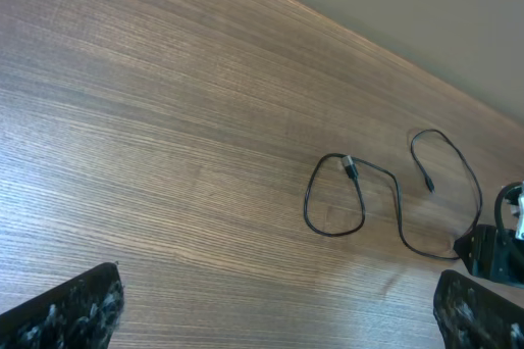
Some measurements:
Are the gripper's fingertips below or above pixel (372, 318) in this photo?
above
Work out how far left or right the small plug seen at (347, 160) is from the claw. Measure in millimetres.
right: 86 millimetres
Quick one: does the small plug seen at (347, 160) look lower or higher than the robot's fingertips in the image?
higher
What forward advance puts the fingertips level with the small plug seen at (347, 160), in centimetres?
33.1 centimetres
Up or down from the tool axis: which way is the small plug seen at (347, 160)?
down
